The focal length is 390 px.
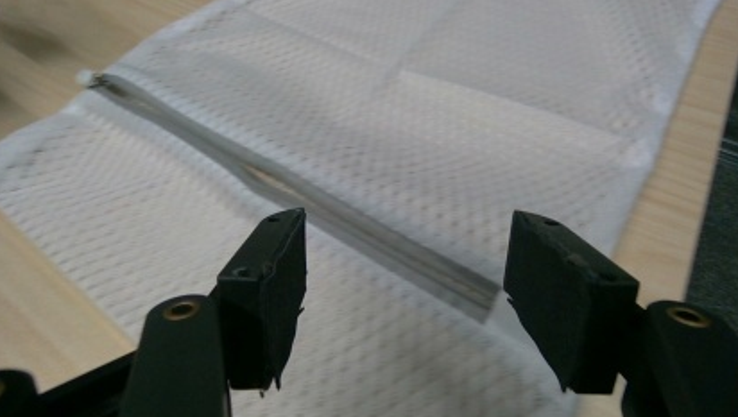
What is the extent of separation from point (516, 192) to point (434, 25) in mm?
137

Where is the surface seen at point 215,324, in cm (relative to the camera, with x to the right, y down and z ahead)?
(-2.4, 1.9, 6.2)

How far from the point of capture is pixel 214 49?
248 millimetres

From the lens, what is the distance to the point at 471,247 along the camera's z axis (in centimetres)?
16.2

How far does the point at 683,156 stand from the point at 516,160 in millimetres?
83

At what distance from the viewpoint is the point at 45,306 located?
15.7 cm

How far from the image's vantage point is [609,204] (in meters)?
0.176

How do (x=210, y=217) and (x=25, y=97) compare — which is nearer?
(x=210, y=217)

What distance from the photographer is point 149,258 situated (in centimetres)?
16.6

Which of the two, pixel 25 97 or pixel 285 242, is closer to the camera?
pixel 285 242

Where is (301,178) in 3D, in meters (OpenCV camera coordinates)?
(-0.032, -0.015, 0.186)

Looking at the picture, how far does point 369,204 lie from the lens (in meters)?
0.175

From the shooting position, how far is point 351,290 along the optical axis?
0.507ft

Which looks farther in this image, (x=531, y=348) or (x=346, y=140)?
(x=346, y=140)

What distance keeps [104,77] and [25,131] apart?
53 millimetres

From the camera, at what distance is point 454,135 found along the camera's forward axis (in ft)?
0.652

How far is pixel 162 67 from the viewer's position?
0.237 m

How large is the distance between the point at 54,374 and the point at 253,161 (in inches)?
4.51

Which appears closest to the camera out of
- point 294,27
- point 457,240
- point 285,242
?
point 285,242

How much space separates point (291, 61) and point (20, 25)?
211 mm

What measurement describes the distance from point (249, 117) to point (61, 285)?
0.379 feet

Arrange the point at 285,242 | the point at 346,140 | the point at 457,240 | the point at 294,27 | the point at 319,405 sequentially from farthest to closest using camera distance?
the point at 294,27, the point at 346,140, the point at 457,240, the point at 319,405, the point at 285,242

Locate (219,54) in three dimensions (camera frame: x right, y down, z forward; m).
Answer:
(-0.094, -0.097, 0.244)
